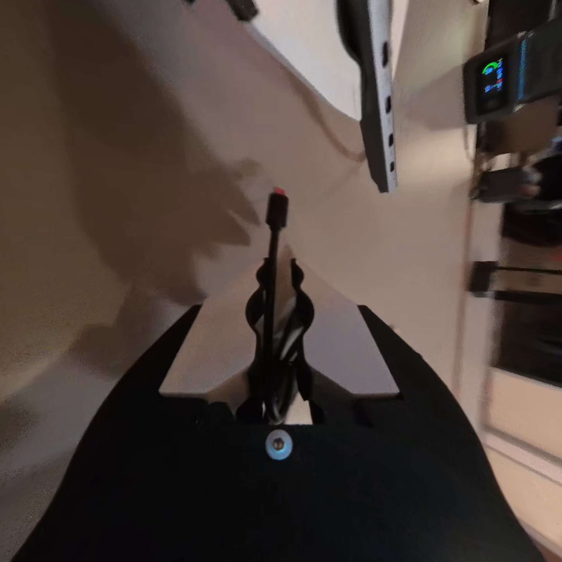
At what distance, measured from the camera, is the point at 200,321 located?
0.088 metres

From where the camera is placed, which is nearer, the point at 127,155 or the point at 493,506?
the point at 493,506

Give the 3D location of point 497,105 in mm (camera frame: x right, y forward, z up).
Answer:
(268, 291, 217)

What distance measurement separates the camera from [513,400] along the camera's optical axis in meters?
3.093

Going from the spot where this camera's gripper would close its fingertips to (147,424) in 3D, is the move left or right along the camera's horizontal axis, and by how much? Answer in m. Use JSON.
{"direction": "left", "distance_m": 0.032}

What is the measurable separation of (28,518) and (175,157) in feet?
0.611

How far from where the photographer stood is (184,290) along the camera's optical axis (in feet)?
0.449

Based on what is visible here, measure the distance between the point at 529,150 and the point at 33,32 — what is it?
0.596 meters

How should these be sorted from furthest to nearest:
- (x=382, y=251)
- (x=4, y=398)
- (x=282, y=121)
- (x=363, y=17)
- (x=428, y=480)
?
(x=382, y=251) > (x=282, y=121) > (x=4, y=398) > (x=363, y=17) > (x=428, y=480)

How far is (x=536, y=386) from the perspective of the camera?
9.435ft

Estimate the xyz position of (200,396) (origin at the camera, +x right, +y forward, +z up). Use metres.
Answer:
(-0.022, 0.064, -0.031)

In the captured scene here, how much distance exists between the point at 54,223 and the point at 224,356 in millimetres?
98

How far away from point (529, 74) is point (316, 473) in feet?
1.592

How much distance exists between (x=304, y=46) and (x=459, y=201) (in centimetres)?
36.9

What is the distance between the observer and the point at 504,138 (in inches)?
15.44

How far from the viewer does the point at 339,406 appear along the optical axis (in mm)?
61

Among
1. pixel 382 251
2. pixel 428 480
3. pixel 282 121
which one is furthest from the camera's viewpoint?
pixel 382 251

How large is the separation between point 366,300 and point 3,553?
0.271 meters

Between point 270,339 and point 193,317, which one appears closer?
point 193,317

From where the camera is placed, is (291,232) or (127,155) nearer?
(127,155)

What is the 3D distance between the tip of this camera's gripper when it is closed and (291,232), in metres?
0.033

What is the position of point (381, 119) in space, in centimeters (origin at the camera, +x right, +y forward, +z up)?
(4.6, 10.7, 7.3)

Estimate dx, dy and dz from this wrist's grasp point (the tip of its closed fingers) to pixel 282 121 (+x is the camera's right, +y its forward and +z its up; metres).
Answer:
(0.001, 0.006, 0.095)

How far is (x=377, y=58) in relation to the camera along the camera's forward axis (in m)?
0.084

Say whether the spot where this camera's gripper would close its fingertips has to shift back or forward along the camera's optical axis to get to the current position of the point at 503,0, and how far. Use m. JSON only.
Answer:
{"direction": "forward", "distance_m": 0.216}

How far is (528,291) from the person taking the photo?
9.698ft

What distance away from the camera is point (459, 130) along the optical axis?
0.316 metres
